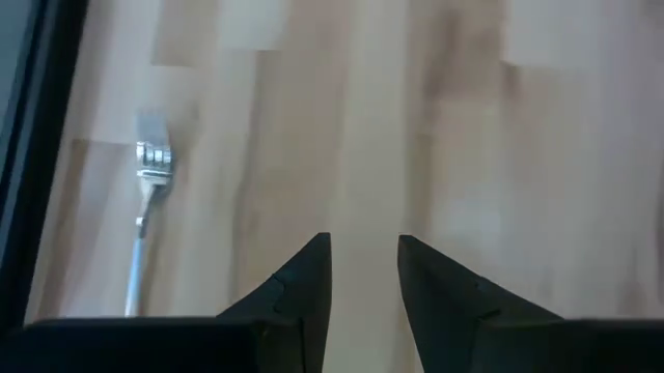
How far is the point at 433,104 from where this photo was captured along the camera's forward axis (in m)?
0.19

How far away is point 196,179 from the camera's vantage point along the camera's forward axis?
20.4 cm

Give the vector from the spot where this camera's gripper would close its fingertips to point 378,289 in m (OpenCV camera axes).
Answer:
(0.014, 0.036, 0.075)

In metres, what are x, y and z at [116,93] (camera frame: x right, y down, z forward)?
(-0.142, -0.062, 0.216)

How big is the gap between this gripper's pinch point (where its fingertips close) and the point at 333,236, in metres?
0.08

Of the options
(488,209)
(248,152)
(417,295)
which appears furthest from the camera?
(248,152)

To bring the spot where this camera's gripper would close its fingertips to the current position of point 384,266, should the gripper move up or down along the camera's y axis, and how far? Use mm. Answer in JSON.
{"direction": "down", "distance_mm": 23}

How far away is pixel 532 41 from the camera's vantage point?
0.608ft

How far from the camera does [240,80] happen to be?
206 millimetres

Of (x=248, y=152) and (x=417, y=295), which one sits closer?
(x=417, y=295)

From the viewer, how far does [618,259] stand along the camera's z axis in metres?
0.17

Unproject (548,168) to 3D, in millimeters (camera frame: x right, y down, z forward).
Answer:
(114, -11, 179)

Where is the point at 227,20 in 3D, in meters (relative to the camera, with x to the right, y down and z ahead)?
(-0.068, -0.107, 0.211)

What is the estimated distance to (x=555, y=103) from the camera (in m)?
0.18

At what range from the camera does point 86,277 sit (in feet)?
0.68

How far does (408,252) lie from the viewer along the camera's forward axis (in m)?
0.10

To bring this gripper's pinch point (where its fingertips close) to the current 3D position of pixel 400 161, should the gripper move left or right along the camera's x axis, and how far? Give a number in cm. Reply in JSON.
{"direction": "right", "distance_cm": 2.7}

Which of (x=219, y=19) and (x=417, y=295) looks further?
(x=219, y=19)

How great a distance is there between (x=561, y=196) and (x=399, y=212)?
0.280 feet

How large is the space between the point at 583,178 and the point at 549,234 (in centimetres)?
3.5

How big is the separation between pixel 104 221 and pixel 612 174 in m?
0.29

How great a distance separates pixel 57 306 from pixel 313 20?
23.9 cm

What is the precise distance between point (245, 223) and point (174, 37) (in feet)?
0.42

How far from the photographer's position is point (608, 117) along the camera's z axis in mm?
177

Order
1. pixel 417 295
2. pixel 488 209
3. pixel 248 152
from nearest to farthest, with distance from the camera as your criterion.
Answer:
pixel 417 295 < pixel 488 209 < pixel 248 152

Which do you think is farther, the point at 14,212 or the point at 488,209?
the point at 14,212

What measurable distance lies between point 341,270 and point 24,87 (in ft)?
0.74
